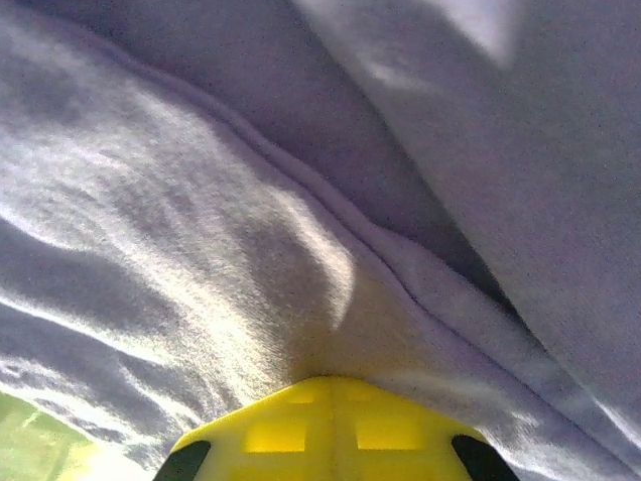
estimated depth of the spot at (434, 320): 78 mm
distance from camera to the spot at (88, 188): 73 mm
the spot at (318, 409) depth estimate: 73 mm
